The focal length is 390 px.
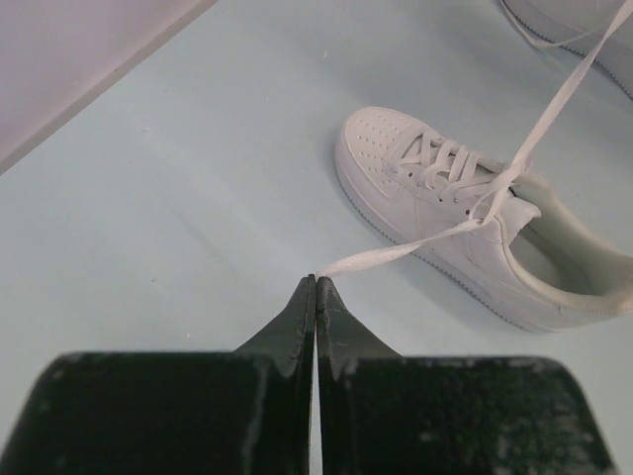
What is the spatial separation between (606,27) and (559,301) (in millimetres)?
299

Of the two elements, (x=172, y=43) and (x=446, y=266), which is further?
(x=172, y=43)

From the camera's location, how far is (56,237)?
1.387ft

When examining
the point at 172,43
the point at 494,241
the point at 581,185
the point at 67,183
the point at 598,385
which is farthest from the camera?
the point at 172,43

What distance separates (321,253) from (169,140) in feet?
0.739

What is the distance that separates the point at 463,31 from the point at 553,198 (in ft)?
0.903

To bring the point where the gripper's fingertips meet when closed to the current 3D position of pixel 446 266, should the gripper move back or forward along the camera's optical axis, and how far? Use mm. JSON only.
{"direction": "forward", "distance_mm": 187}

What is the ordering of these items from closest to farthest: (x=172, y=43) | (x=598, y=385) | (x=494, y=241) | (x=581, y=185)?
(x=494, y=241), (x=598, y=385), (x=581, y=185), (x=172, y=43)

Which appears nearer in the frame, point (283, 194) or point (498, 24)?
point (283, 194)

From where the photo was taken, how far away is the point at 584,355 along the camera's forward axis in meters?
0.342

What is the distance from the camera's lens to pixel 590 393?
333 mm

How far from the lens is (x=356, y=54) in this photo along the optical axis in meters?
0.457

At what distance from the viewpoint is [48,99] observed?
0.457m

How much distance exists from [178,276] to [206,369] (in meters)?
0.389

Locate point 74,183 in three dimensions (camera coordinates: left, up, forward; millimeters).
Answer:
(282, 65, 440)

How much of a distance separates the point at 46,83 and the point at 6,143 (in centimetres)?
8.9

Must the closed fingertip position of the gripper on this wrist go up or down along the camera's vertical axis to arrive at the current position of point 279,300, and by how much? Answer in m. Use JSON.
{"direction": "down", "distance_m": 0.041}

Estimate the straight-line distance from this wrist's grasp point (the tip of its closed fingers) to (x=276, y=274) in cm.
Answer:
24.4

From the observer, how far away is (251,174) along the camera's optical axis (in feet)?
1.389

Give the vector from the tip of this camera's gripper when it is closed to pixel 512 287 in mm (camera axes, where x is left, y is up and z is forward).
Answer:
(-145, -17, 135)

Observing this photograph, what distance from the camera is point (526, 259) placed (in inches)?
12.89

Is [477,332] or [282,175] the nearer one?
[477,332]

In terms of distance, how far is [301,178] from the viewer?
417mm

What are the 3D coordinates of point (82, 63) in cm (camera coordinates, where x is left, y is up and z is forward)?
(28.4, 21.1, 45.7)

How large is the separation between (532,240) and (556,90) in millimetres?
208

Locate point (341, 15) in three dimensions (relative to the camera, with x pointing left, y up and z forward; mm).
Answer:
(-27, 279, 476)

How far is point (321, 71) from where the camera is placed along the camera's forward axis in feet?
1.489
